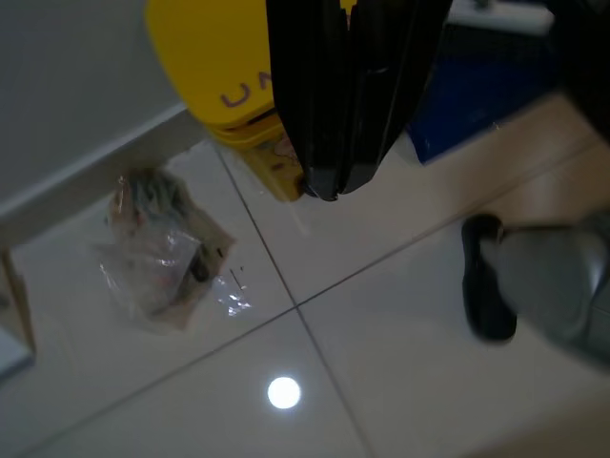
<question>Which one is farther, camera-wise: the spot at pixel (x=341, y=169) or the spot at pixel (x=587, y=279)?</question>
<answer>the spot at pixel (x=587, y=279)</answer>
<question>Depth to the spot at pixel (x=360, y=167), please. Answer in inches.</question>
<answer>about 3.3 inches</answer>
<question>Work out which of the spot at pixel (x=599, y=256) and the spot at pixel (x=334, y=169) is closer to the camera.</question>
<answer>the spot at pixel (x=334, y=169)</answer>
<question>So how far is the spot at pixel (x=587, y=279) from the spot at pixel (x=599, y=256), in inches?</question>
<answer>about 0.6 inches</answer>
